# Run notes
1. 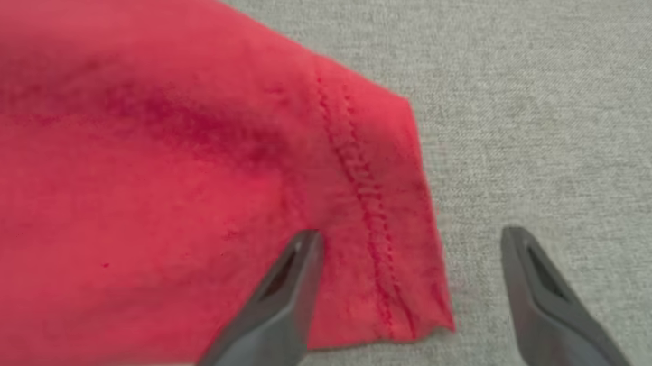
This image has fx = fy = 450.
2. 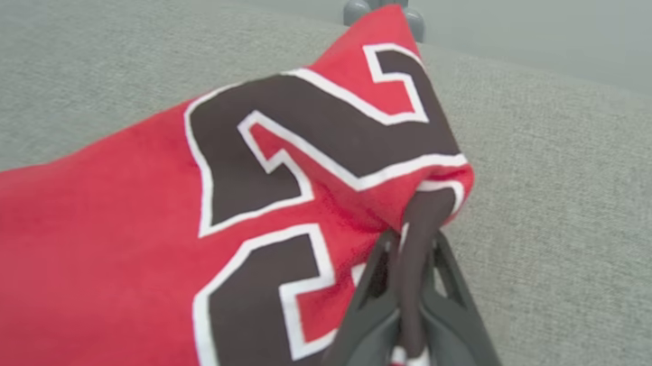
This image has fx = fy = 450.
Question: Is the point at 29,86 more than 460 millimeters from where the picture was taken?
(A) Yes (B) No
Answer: (B)

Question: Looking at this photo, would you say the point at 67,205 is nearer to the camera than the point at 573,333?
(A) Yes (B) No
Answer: (B)

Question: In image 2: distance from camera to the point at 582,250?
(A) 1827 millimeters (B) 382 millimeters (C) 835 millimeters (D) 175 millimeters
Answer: (D)

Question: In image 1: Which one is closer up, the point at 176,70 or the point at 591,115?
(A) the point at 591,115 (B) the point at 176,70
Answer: (B)

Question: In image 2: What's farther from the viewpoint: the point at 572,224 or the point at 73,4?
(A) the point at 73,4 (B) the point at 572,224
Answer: (A)

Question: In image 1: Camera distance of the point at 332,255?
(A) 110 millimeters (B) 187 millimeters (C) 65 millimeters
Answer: (A)

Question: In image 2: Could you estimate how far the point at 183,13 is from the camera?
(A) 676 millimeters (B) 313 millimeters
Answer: (B)

